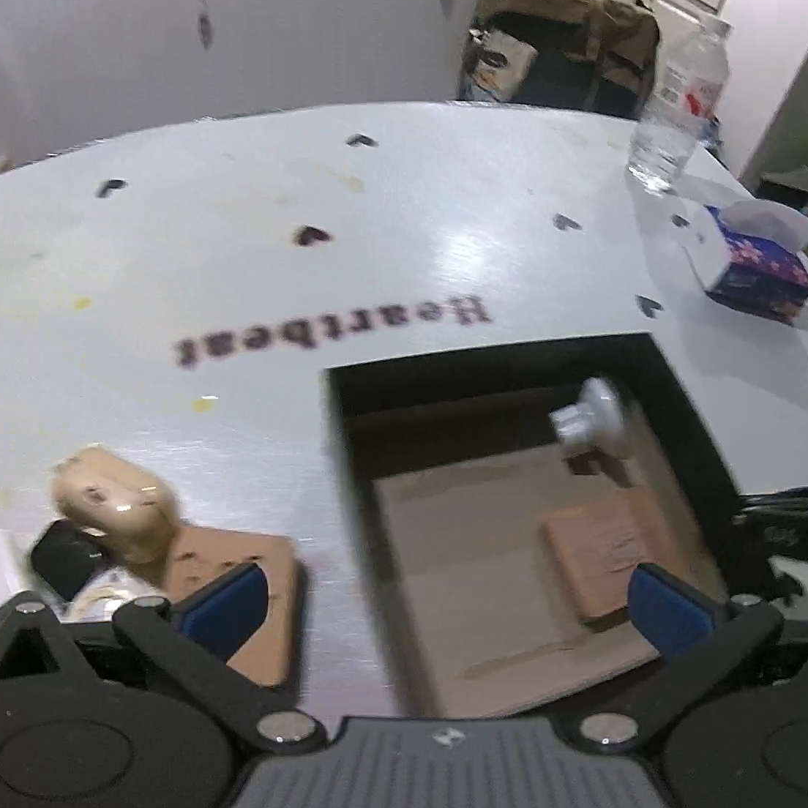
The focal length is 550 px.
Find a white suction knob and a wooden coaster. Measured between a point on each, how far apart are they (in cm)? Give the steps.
White suction knob: at (593, 424), depth ~ 31.8 cm
Wooden coaster: at (202, 555), depth ~ 24.6 cm
Gap across the image ~ 21.8 cm
Depth gap = 31.8 - 24.6 = 7.2 cm
Straight-line distance = sqrt(gap across the image**2 + depth gap**2) = sqrt(21.8**2 + 7.2**2) = 23.0 cm
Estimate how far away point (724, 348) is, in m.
0.432
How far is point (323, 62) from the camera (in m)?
0.955
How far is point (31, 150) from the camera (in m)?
0.807
